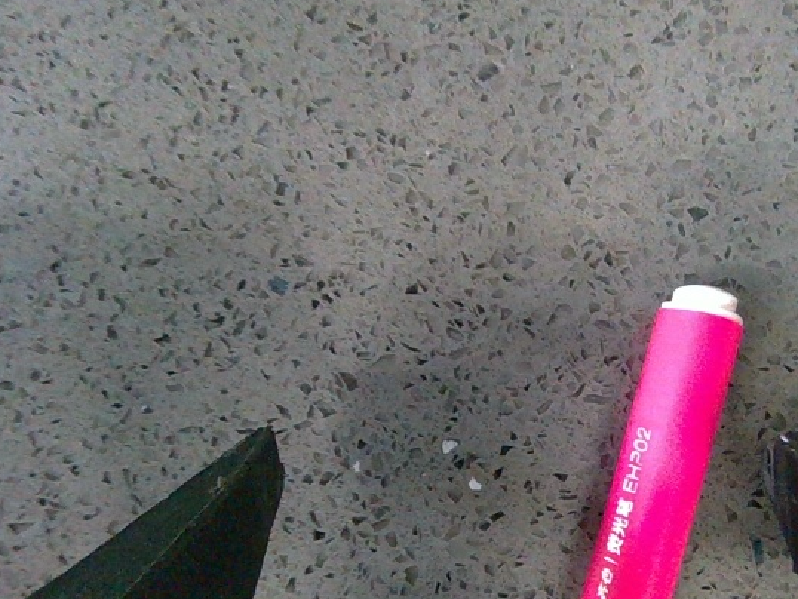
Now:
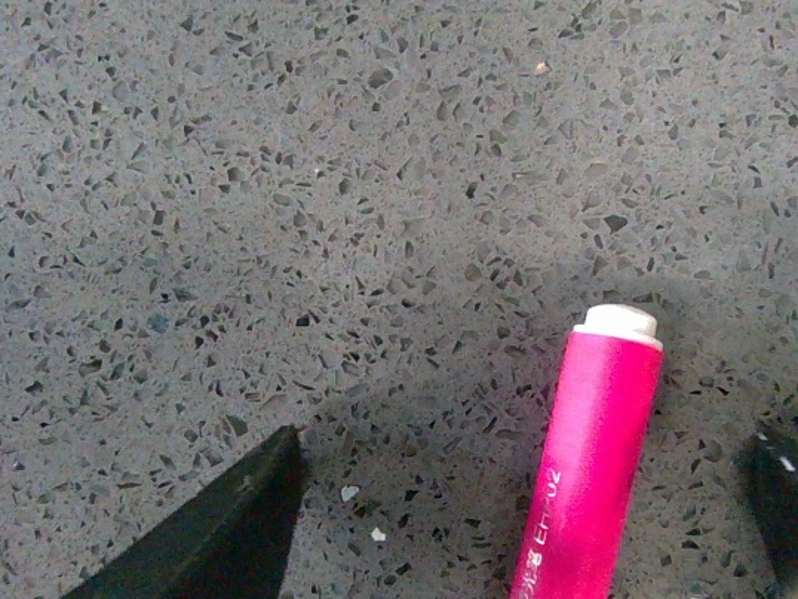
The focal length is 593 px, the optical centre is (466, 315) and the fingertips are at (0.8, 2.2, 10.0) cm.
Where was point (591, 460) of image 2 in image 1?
[679, 419]
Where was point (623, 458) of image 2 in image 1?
[708, 420]
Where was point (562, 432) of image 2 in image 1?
[651, 395]
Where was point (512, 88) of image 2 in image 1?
[608, 87]
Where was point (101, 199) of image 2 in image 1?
[228, 170]
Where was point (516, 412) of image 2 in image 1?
[602, 379]
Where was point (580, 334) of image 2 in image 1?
[669, 309]
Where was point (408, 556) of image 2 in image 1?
[502, 505]
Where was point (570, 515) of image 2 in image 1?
[659, 467]
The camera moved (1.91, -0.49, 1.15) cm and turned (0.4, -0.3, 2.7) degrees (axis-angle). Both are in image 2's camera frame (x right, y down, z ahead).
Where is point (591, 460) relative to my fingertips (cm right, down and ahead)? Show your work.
Same point in image 1: (679, 419)
Lens distortion: small
Corrected for the turn = (679, 419) rotated by (-0.4, 0.3, -2.7) degrees = (688, 413)
Shift in x = 688 − 591 = 97 px
Pixels from centre = 688 − 466 = 222 px
Depth = (focal length × move right − pixels from centre × move ahead) ÷ shift = (593 × 1.91 − 222 × 1.15) ÷ 97 = (1132.63 − 255.3) ÷ 97 = 877.33 ÷ 97 = 9.0 cm
Right of the camera = (x − centre x) × depth ÷ focal length = (591 − 466) × 9.0 ÷ 593 = 1.9 cm
Down from the camera = (y − centre y) × depth ÷ focal length = (460 − 315) × 9.0 ÷ 593 = 2.2 cm
Offset = (right, down, depth) − fingertips = (1.9, 2.2, 9.0) − (0.8, 2.2, 10.0) = (1.1, 0.0, -1.0) cm
Is that point where the fingertips would close? yes
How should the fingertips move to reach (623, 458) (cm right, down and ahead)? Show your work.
Same point in image 1: (708, 420)
Lens distortion: small
Corrected for the turn = (708, 420) rotated by (-0.4, 0.3, -2.7) degrees = (717, 413)
Shift in x = 717 − 623 = 94 px
Pixels from centre = 717 − 466 = 251 px
Depth = (focal length × move right − pixels from centre × move ahead) ÷ shift = (593 × 1.91 − 251 × 1.15) ÷ 94 = (1132.63 − 288.65) ÷ 94 = 843.98 ÷ 94 = 9.0 cm
Right of the camera = (x − centre x) × depth ÷ focal length = (623 − 466) × 9.0 ÷ 593 = 2.4 cm
Down from the camera = (y − centre y) × depth ÷ focal length = (458 − 315) × 9.0 ÷ 593 = 2.2 cm
Offset = (right, down, depth) − fingertips = (2.4, 2.2, 9.0) − (0.8, 2.2, 10.0) = (1.6, 0.0, -1.0) cm
Is that point where the fingertips would close? yes
